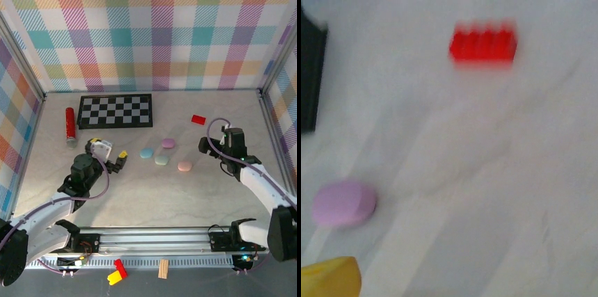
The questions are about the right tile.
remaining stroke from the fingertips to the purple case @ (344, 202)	13.6cm
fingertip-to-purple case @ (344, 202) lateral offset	left by 13.1cm
